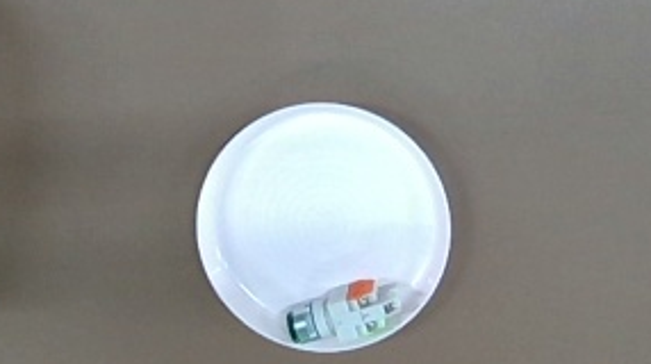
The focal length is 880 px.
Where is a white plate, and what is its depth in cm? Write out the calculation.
Location: (317, 201)
Endpoints: (234, 138), (413, 317)
Size in the image = sqrt((413 - 234)**2 + (317 - 138)**2) = 253 px
True size ~ 18.4 cm
Depth = focal length * true size / size in the image = 880 * 18.4 / 253 = 64.0 cm
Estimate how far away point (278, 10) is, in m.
0.640
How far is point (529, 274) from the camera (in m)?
0.652
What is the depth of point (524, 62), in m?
0.633
